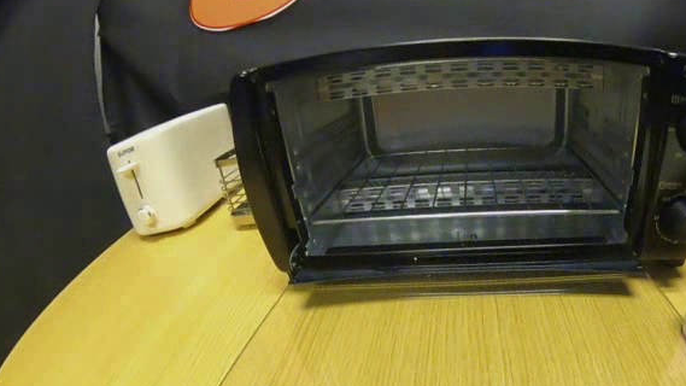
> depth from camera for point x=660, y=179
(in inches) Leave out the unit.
7.0
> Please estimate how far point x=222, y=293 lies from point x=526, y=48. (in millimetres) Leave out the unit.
310
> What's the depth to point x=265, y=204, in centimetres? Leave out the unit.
27.5
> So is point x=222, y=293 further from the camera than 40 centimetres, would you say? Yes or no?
No.
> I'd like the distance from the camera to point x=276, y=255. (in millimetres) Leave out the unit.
290
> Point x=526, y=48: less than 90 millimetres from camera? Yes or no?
No.
